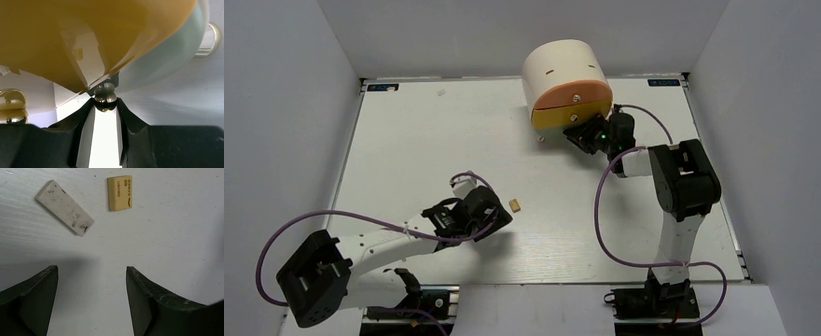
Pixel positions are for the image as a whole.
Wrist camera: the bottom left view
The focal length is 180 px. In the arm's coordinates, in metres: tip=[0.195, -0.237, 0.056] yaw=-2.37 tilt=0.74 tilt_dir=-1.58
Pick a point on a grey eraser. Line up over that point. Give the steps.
Grey eraser: pixel (64, 208)
Where the gripper would land: (69, 252)
Offset right in the picture: about -0.007 m
Offset up in the picture: about 0.047 m
Picture right, in the arm's axes = (cos(yaw), sin(yaw)) = (cos(-2.37), sin(-2.37)) = (-0.717, -0.697)
Picture up, in the arm's axes = (-sin(yaw), cos(yaw)) = (0.697, -0.717)
Move = offset right * picture right + offset up * picture up = -0.007 * (-0.717, -0.697) + 0.047 * (0.697, -0.717) = (0.038, -0.029) m
Goal = tip + move = (0.195, -0.237) + (0.038, -0.029) = (0.233, -0.266) m
Distance to move = sqrt(0.038^2 + (-0.029)^2) = 0.048 m
Lined up before moving (within 0.02 m)? 0.048 >= 0.02, so no
